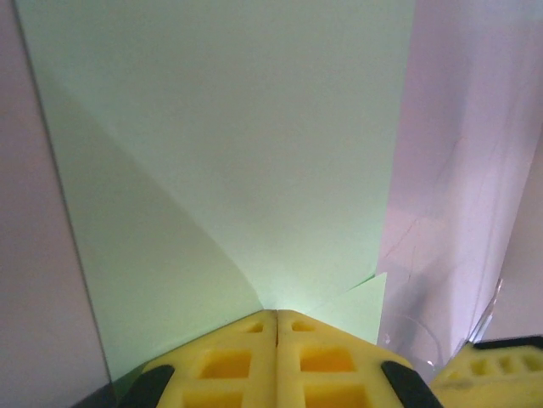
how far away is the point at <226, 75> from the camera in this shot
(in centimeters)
About 6.3 cm from the camera.

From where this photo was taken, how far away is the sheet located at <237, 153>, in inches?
2.8 in from the camera.

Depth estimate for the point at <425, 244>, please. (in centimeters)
About 18.7 cm.

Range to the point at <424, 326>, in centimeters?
That's 23.7 cm.

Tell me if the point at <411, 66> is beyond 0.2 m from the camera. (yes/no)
no

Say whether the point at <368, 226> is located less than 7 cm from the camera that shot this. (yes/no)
no

